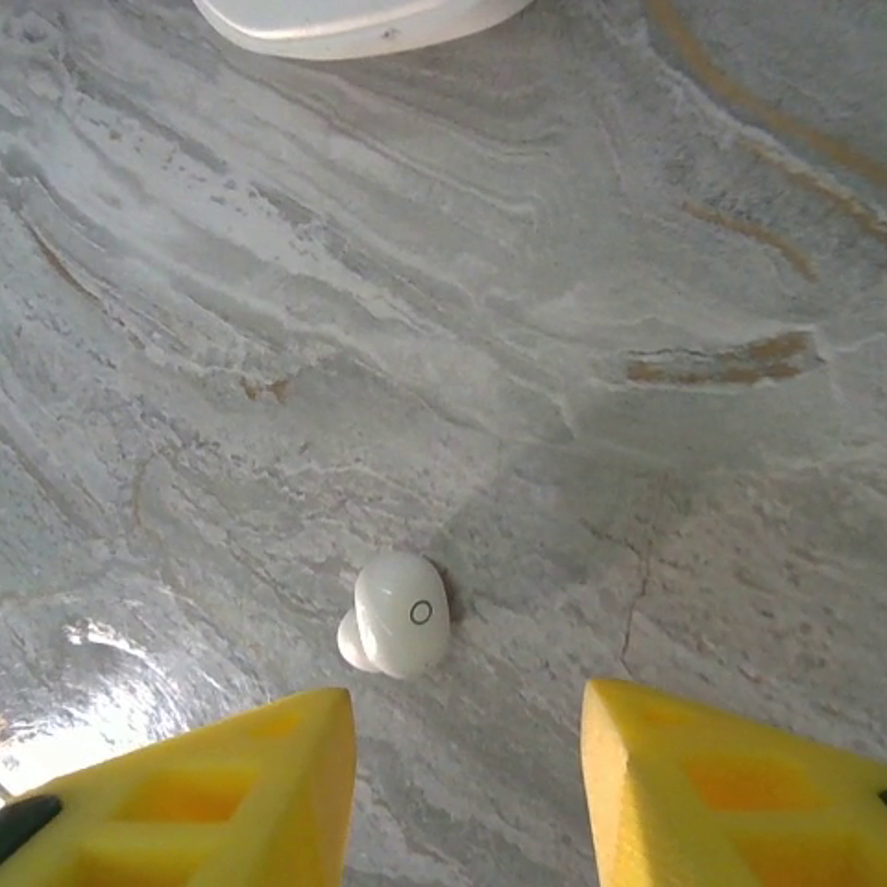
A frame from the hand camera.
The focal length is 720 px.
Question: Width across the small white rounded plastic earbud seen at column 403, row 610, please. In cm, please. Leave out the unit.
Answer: 1.6

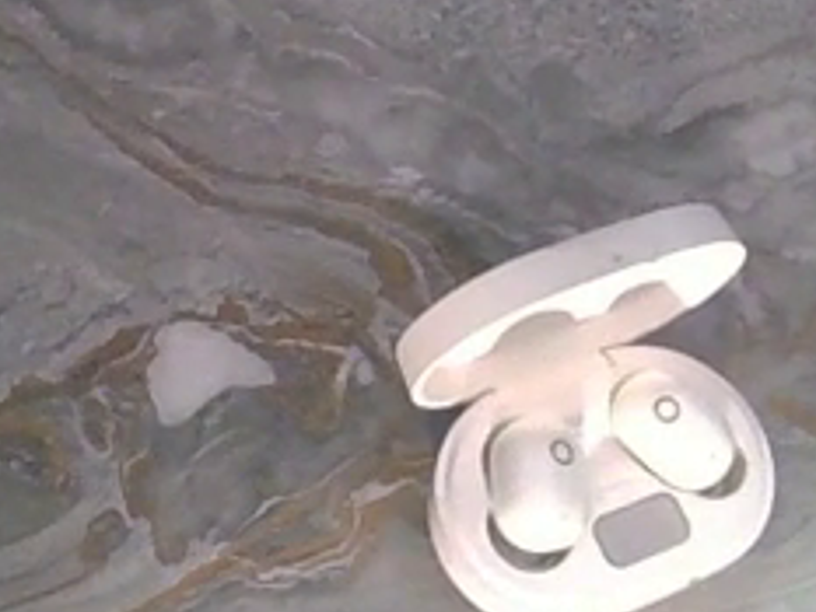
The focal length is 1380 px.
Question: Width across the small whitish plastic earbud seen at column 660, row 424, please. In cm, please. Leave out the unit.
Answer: 1.4

